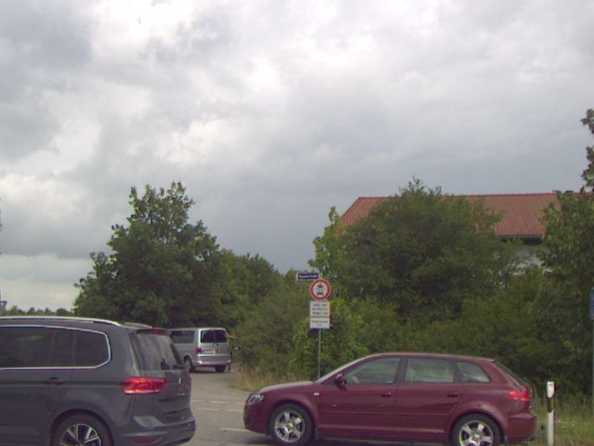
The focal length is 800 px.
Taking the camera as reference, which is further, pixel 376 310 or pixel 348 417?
pixel 376 310

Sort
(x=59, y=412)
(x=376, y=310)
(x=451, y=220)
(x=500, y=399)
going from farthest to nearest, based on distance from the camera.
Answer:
(x=451, y=220) > (x=376, y=310) > (x=500, y=399) > (x=59, y=412)

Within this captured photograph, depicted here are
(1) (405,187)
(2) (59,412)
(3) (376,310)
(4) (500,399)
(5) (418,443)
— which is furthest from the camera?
(1) (405,187)

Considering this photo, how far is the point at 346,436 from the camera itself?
1189 centimetres

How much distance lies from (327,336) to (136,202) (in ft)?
67.7

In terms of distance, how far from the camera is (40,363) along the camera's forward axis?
8.26 m

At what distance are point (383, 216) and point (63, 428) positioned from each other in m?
25.1

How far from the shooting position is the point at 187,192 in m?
42.9

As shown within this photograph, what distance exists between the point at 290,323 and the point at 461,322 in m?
5.93

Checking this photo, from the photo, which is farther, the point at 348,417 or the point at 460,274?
the point at 460,274

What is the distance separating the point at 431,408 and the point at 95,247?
32693 mm

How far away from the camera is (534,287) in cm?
2482

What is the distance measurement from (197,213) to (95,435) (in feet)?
113

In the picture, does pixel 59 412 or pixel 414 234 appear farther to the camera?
pixel 414 234

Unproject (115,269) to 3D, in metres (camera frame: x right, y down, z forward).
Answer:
(-9.48, 2.26, 41.16)

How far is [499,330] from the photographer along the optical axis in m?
24.4

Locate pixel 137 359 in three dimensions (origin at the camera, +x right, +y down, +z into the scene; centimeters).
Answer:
(-167, 136, 819)

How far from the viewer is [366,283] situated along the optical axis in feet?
93.6

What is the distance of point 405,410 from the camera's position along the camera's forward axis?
1117 centimetres

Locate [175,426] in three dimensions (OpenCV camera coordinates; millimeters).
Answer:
(-1279, 2056, 8217)

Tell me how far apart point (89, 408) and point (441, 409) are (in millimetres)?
5083

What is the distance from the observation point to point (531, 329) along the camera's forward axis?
85.0 feet

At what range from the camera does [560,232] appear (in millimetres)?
21102
